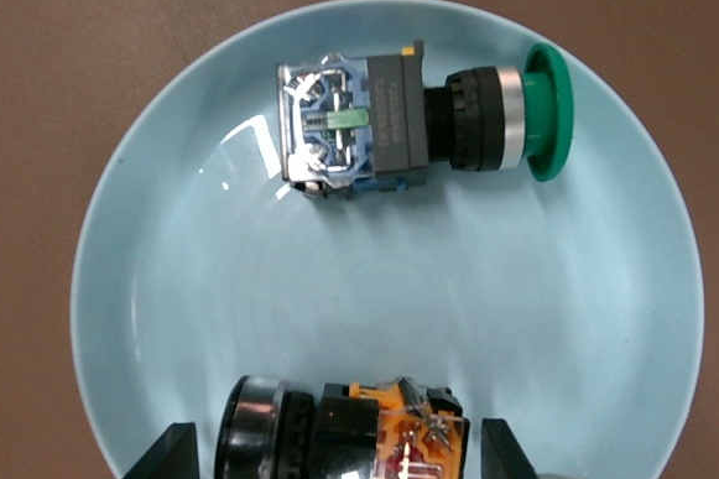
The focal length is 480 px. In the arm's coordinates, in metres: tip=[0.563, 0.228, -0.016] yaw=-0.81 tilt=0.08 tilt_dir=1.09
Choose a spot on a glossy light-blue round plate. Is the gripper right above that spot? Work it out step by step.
Glossy light-blue round plate: pixel (590, 318)
Going straight down, the gripper lands at: (342, 430)
Error right in the picture ≈ 0.083 m
Error up in the picture ≈ 0.037 m
Picture right, in the arm's axes = (cos(yaw), sin(yaw)) = (cos(-0.81), sin(-0.81)) = (0.689, -0.724)
Picture up, in the arm's axes = (-sin(yaw), cos(yaw)) = (0.724, 0.689)
Move = error right · picture right + error up · picture up = 0.083 · (0.689, -0.724) + 0.037 · (0.724, 0.689) = (0.084, -0.035) m
New position = tip + move = (0.563, 0.228) + (0.084, -0.035) = (0.647, 0.193) m
Length of the move = √(0.084² + (-0.035)²) = 0.091 m
Lined up (within 0.02 m)? 0.091 ≥ 0.02, so no
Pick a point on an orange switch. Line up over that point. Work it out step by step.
Orange switch: pixel (344, 454)
Going straight down, the gripper lands at: (342, 430)
Error right in the picture ≈ 0.004 m
Error up in the picture ≈ 0.007 m (as if seen from straight overhead; perspective puts the point's pixel below the landing spot)
Picture right, in the arm's axes = (cos(yaw), sin(yaw)) = (cos(-0.81), sin(-0.81)) = (0.689, -0.724)
Picture up, in the arm's axes = (-sin(yaw), cos(yaw)) = (0.724, 0.689)
Move = error right · picture right + error up · picture up = 0.004 · (0.689, -0.724) + 0.007 · (0.724, 0.689) = (0.008, 0.002) m
New position = tip + move = (0.563, 0.228) + (0.008, 0.002) = (0.571, 0.230) m
Length of the move = √(0.008² + 0.002²) = 0.008 m
Already lined up (within 0.02 m)? 0.008 < 0.02, so yes
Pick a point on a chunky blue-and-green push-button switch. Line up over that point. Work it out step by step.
Chunky blue-and-green push-button switch: pixel (405, 120)
Going straight down, the gripper lands at: (342, 430)
Error right in the picture ≈ 0.022 m
Error up in the picture ≈ 0.096 m
Picture right, in the arm's axes = (cos(yaw), sin(yaw)) = (cos(-0.81), sin(-0.81)) = (0.689, -0.724)
Picture up, in the arm's axes = (-sin(yaw), cos(yaw)) = (0.724, 0.689)
Move = error right · picture right + error up · picture up = 0.022 · (0.689, -0.724) + 0.096 · (0.724, 0.689) = (0.085, 0.050) m
New position = tip + move = (0.563, 0.228) + (0.085, 0.050) = (0.648, 0.278) m
Length of the move = √(0.085² + 0.050²) = 0.099 m
Already lined up (within 0.02 m)? 0.099 ≥ 0.02, so no
